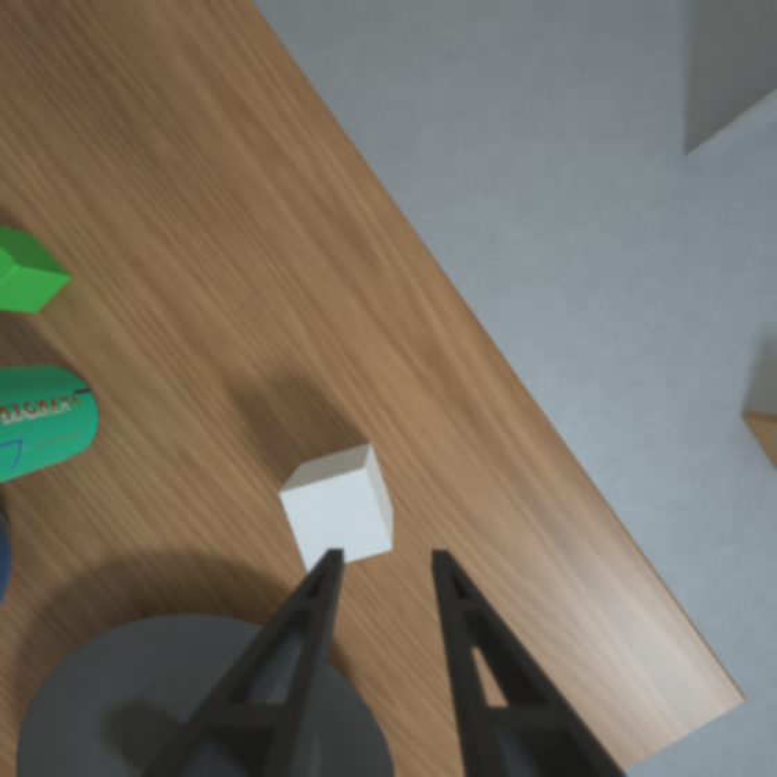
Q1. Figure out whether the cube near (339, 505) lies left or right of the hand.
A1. left

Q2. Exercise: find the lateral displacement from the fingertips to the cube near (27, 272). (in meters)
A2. left 0.173 meters

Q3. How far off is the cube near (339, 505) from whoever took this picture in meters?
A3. about 0.166 meters

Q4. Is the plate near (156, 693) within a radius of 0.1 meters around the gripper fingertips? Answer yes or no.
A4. no

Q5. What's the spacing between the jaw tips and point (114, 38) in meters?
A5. about 0.272 meters

